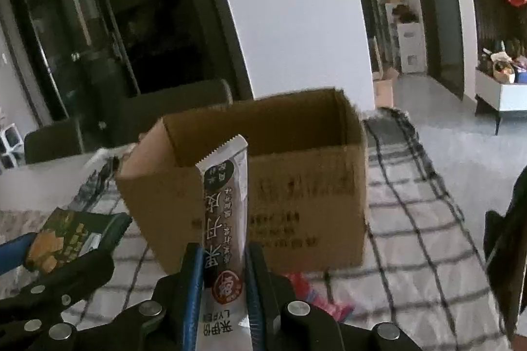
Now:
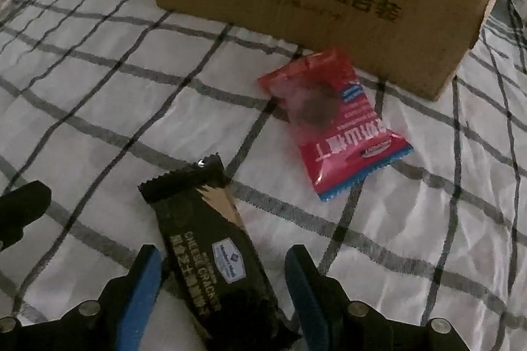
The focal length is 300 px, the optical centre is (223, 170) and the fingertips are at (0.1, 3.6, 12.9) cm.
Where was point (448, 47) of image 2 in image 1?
[353, 239]
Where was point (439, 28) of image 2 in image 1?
[344, 234]
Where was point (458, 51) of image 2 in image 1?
[360, 237]
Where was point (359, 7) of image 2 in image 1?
[296, 246]
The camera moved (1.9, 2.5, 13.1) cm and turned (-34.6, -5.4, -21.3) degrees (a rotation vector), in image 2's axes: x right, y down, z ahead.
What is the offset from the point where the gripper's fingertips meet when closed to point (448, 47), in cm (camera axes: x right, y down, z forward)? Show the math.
Match in image 1: (353, 239)
Lens distortion: too large to triangulate
Depth: about 12.1 cm
Right of the camera: about 12.5 cm
Down from the camera: about -6.8 cm
From the fingertips = (right, down, depth) - fingertips = (12.5, -6.8, 12.1) - (0.1, 3.6, 12.9) = (12.4, -10.4, -0.8) cm
If I closed now, would that point be between the fingertips? no
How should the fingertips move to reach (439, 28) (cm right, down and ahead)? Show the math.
Match in image 1: (344, 234)
Lens distortion: too large to triangulate
Depth: about 11.5 cm
Right of the camera: about 11.5 cm
Down from the camera: about -7.6 cm
From the fingertips = (right, down, depth) - fingertips = (11.5, -7.6, 11.5) - (0.1, 3.6, 12.9) = (11.4, -11.2, -1.4) cm
If I closed now, would that point be between the fingertips? no
